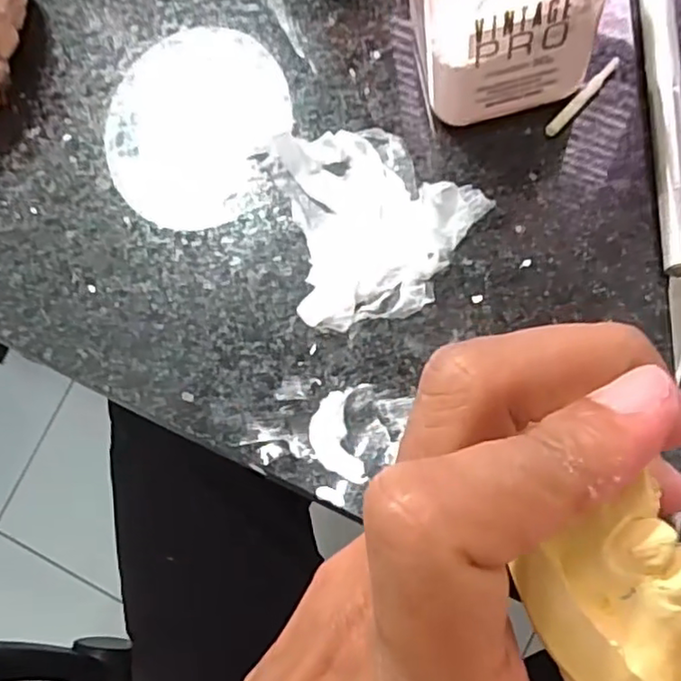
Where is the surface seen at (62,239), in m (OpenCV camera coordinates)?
(-0.078, -0.025, 0.199)

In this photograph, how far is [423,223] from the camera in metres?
0.18

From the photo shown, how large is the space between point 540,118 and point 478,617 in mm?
145

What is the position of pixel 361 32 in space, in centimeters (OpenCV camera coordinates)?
(0.7, -8.2, 20.3)

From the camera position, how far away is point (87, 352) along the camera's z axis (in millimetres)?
186

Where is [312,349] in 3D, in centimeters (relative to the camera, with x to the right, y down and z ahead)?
(-0.7, 0.4, 17.5)

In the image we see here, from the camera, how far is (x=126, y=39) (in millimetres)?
217

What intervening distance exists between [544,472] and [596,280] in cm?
9.9

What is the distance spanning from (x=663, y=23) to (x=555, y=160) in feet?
0.14

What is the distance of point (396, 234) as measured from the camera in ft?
0.59

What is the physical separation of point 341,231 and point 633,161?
3.08 inches

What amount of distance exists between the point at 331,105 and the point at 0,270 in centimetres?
10.5

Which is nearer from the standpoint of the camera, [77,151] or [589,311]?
[589,311]

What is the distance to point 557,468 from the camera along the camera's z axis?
8.2cm

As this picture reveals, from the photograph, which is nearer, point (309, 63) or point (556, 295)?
point (556, 295)

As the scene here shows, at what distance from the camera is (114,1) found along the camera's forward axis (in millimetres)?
222

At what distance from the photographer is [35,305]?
19.4 cm

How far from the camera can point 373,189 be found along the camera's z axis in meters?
0.19

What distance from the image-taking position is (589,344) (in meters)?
0.11

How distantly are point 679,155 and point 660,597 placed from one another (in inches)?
4.81

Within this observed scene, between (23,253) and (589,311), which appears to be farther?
(23,253)
